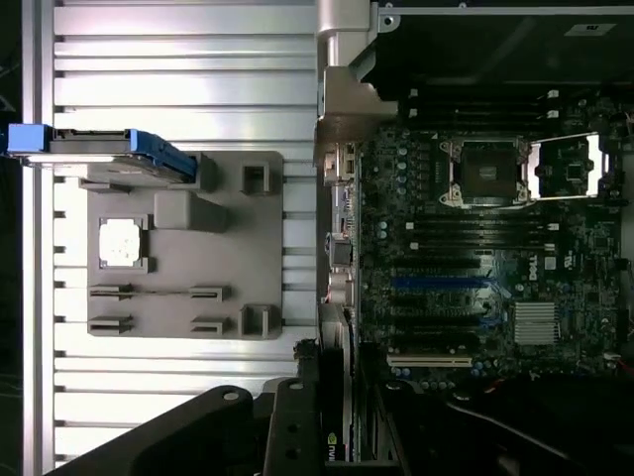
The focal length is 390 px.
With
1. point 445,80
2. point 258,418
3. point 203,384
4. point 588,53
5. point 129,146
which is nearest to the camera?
point 258,418

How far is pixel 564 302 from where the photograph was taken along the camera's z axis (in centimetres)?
40.9

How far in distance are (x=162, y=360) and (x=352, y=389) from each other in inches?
14.28

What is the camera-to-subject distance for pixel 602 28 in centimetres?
29.8

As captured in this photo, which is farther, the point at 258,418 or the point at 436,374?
the point at 436,374

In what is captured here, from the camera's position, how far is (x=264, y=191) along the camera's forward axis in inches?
15.88

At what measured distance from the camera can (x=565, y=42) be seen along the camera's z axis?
321mm

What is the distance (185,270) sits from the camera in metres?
0.429

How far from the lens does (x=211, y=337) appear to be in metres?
0.424

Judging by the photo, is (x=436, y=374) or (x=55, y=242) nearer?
(x=436, y=374)

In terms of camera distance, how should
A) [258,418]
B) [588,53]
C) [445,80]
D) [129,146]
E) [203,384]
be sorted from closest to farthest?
[258,418] → [129,146] → [588,53] → [445,80] → [203,384]

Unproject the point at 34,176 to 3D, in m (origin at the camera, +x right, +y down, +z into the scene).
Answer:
(-0.321, -0.076, 0.439)

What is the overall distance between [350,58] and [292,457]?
0.257 metres

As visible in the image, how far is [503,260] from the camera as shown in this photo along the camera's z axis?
1.345 feet

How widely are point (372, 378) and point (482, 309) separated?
333mm

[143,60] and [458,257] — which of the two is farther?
[143,60]

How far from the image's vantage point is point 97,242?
0.429m

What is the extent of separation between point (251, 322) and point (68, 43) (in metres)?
0.380

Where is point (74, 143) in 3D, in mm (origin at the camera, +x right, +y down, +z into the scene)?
(-176, -72, 281)

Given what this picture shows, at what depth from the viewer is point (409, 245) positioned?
1.344 feet

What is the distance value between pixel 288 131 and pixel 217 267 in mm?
169

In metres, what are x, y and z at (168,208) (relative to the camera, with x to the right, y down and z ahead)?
(-0.110, -0.025, 0.290)

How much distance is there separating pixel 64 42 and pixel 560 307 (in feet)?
2.045
